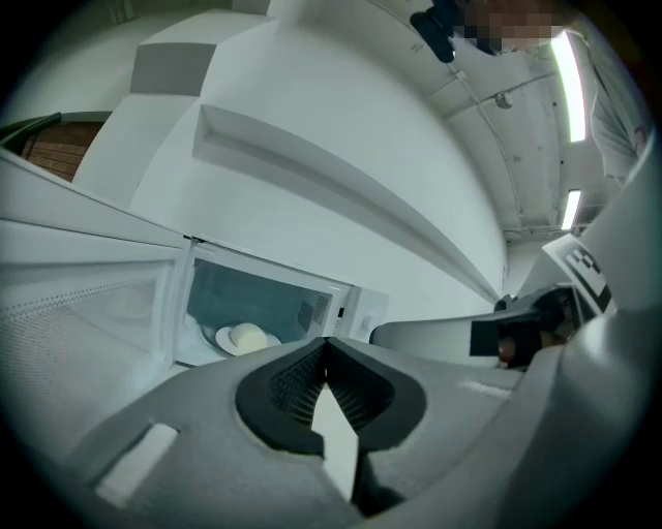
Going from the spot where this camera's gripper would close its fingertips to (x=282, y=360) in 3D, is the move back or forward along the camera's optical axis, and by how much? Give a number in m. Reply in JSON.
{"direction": "back", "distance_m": 0.036}

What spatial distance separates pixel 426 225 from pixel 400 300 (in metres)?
0.490

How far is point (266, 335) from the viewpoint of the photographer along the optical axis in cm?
36.6

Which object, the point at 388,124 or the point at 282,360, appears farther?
the point at 388,124

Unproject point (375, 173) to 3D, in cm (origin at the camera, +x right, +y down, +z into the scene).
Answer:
(21.3, -39.9, 62.3)

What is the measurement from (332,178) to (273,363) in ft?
2.514

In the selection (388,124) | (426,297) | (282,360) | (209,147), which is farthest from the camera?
(426,297)

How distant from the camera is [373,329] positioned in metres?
0.328

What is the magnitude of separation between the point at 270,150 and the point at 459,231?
1.398 m

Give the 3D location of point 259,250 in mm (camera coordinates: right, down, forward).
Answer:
(-265, -47, 572)

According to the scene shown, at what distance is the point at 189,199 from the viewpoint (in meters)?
0.452

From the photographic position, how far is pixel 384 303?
0.356 metres

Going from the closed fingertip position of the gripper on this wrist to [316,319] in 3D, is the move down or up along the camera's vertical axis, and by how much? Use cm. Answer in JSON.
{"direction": "down", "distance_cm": 8.9}

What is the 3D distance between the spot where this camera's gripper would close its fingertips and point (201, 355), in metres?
0.297

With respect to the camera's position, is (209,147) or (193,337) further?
(209,147)

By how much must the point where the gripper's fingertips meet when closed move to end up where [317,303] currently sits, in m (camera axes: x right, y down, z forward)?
(-0.036, 0.052, 0.285)

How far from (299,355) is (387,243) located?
86.8 cm

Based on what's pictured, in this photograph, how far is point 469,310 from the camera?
1.535 meters

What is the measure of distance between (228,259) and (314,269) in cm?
44.5

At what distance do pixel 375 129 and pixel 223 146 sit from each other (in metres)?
0.722

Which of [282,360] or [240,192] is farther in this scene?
[240,192]

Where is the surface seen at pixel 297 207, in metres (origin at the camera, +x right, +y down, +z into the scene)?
(-0.130, -0.236, 0.634)

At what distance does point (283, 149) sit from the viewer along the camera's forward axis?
0.554 m

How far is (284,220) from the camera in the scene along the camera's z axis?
0.614m

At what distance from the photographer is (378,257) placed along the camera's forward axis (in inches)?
32.45

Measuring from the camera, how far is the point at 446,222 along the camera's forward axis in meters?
0.904

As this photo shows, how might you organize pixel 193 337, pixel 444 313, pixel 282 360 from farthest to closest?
pixel 444 313 → pixel 193 337 → pixel 282 360
